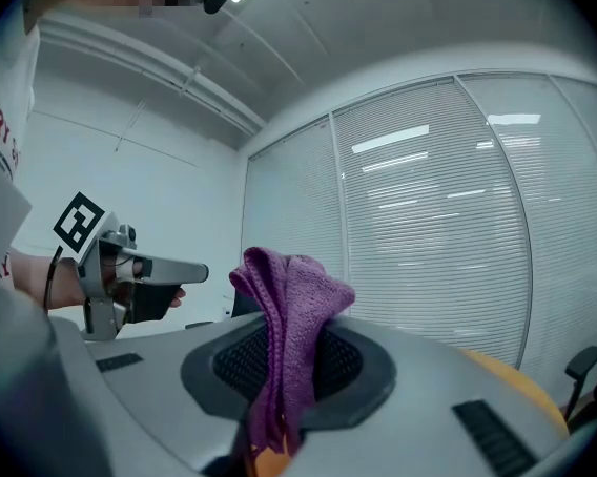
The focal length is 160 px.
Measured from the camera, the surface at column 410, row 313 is 0.73 metres away.
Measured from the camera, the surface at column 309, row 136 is 1.34 metres away.
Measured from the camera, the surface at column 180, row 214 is 1.37 metres away.
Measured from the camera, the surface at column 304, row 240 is 1.22 metres away.
